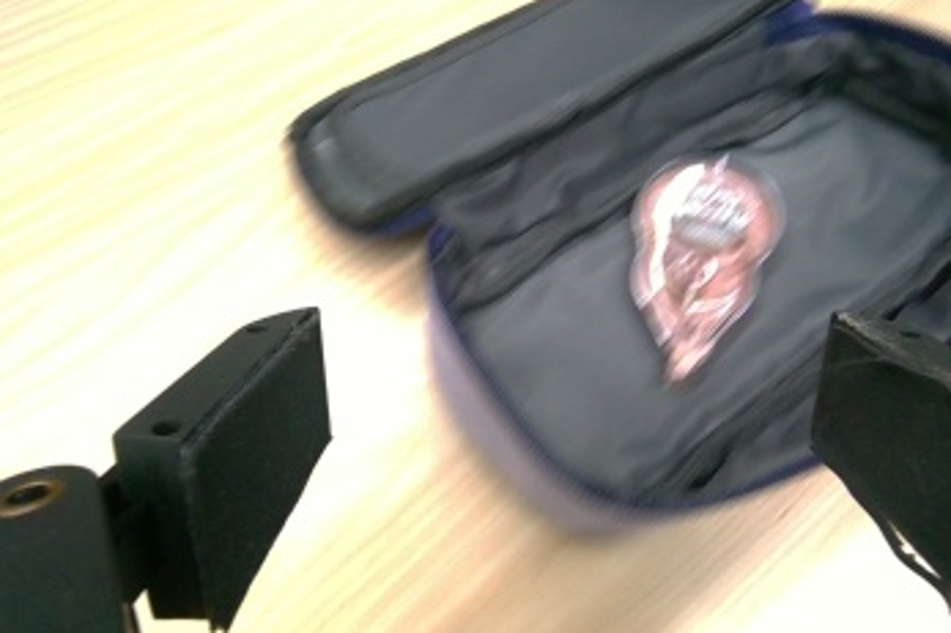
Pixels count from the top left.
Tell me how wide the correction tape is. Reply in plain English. About 47 millimetres.
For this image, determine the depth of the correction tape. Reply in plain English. It's 232 millimetres away.
